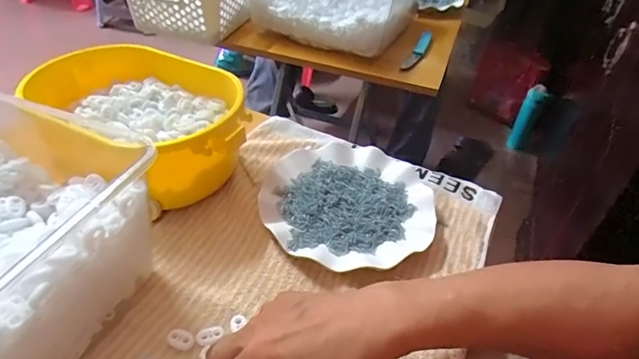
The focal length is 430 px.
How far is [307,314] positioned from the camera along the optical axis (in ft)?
0.974

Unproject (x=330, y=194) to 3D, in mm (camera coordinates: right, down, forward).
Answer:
(12, 16, 471)

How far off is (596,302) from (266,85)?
41.02 inches

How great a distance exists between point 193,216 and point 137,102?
0.160 meters

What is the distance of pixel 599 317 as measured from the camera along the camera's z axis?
1.011ft

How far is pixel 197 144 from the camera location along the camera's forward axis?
40.3 cm

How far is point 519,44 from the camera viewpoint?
1221 mm

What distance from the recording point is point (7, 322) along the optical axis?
0.256m

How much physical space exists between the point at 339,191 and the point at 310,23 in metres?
0.401

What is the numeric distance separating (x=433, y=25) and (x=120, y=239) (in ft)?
2.642

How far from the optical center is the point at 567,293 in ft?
1.032

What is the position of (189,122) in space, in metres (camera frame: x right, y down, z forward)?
(-0.147, -0.065, 0.494)

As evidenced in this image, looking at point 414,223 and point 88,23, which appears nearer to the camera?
point 414,223

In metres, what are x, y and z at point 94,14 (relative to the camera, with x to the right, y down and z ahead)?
(-1.053, -0.773, 2.031)

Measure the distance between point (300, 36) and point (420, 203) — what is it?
0.443 metres

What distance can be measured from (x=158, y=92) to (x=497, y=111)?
1263mm

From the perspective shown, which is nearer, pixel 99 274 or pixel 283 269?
pixel 99 274

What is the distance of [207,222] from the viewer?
462mm

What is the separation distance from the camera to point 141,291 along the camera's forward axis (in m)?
0.384

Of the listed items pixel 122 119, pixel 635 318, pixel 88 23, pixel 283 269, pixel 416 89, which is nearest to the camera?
pixel 635 318

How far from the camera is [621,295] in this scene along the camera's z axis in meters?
0.309

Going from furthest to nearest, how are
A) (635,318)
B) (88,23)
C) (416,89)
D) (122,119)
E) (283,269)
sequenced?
(88,23)
(416,89)
(122,119)
(283,269)
(635,318)

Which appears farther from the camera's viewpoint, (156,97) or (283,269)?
(156,97)
